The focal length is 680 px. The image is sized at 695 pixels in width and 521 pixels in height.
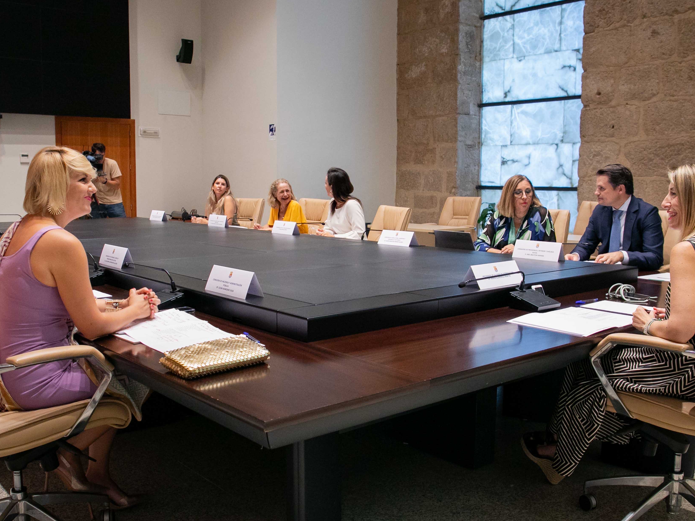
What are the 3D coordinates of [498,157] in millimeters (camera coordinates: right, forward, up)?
(1824, 8275, 1242)

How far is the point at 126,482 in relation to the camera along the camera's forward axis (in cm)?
246

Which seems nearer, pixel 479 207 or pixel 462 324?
pixel 462 324

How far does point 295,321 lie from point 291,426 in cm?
66

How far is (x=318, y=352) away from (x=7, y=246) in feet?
3.07

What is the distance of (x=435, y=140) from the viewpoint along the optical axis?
27.3 feet

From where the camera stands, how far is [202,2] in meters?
8.82

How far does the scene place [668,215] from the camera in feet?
7.48

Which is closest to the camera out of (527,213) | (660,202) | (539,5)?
(527,213)

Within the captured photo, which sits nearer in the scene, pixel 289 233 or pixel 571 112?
pixel 289 233

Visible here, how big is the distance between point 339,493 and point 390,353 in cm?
43

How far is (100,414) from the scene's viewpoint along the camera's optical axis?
194cm

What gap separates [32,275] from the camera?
1850 millimetres

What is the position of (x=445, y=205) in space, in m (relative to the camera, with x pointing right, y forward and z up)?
(1.02, 7.17, 0.58)

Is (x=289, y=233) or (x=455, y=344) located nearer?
(x=455, y=344)

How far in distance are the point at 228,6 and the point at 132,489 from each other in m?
7.05

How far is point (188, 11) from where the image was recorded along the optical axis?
28.8 ft

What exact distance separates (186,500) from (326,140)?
6212 millimetres

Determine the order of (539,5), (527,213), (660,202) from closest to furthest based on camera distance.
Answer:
1. (527,213)
2. (660,202)
3. (539,5)

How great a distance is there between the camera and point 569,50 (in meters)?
7.38

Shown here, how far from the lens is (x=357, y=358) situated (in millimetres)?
1828

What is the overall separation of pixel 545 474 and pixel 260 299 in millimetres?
1197

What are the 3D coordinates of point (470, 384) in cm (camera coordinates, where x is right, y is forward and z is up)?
(31, 170, -31)
